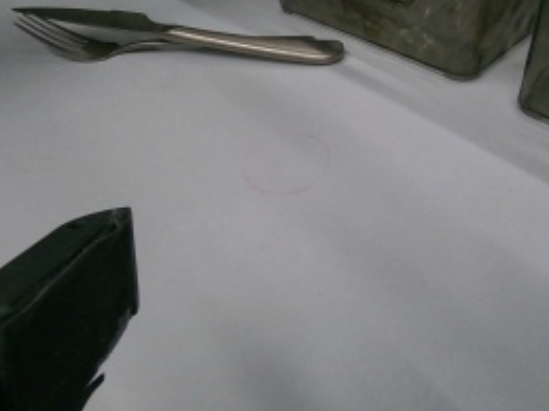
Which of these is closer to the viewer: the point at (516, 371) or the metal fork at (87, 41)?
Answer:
the point at (516, 371)
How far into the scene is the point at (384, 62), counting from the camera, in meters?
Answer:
about 0.243 m
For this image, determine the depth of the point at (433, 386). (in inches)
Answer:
about 5.1 in
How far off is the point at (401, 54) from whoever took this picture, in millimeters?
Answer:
about 241 mm
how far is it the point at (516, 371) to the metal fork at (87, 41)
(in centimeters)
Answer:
about 30.3 cm
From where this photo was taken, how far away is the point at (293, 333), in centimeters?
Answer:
about 15.0 cm
